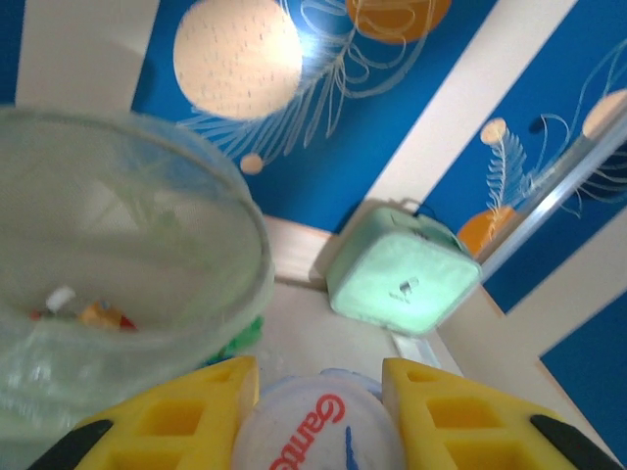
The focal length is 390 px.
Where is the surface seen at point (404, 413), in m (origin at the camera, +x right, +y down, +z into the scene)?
(0.015, 0.031, 0.065)

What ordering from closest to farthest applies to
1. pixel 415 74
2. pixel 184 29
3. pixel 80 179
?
pixel 80 179 → pixel 184 29 → pixel 415 74

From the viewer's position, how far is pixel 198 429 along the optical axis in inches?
2.44

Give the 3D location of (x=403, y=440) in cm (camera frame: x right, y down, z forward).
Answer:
(1.4, 3.3, 6.1)

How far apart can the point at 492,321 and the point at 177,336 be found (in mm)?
847

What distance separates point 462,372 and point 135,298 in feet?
2.394

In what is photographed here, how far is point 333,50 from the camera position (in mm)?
540

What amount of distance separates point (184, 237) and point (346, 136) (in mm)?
325

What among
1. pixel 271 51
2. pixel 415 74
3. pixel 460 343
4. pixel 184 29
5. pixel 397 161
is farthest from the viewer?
pixel 460 343

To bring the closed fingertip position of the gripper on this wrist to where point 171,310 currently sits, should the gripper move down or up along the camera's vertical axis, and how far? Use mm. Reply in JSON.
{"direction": "down", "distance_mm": 58}

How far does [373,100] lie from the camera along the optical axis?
60.5 cm

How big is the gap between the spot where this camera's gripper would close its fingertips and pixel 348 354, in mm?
647

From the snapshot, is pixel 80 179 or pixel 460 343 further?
pixel 460 343

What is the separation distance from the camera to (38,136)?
1.121 feet

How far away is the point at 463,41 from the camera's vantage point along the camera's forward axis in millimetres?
581

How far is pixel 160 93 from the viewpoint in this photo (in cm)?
51.4

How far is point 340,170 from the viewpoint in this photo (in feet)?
2.208

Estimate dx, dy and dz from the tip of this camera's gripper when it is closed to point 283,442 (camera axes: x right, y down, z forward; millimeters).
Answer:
(-7, 2, -26)

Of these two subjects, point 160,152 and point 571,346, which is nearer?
point 160,152

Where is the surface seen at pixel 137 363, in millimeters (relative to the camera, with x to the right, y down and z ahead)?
(-100, 74, 218)

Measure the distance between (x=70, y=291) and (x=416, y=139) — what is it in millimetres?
569

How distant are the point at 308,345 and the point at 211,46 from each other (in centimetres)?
49.2

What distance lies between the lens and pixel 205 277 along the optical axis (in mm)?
429

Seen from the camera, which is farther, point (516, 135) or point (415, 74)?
point (516, 135)

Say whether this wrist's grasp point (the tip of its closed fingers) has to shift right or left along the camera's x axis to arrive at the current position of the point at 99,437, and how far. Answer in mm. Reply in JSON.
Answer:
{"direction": "left", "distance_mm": 35}

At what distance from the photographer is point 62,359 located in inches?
7.67

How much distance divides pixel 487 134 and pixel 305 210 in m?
0.364
